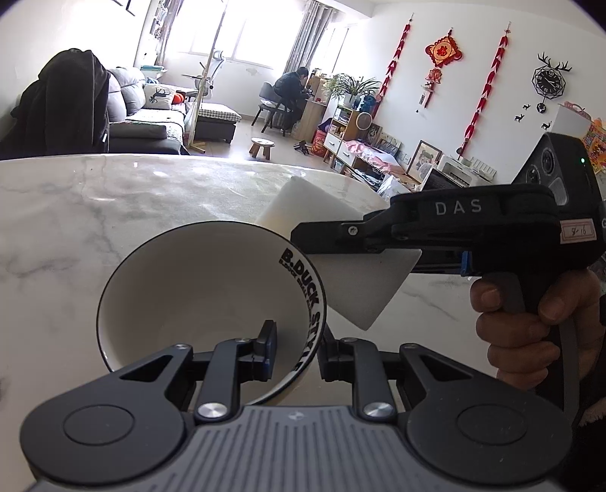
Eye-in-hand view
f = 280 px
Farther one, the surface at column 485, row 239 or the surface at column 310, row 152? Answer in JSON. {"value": "surface at column 310, row 152"}
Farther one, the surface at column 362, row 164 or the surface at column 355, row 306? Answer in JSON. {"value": "surface at column 362, row 164"}
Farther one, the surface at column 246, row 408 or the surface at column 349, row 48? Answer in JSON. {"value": "surface at column 349, row 48"}
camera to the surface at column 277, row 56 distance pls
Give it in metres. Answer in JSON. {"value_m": 3.90}
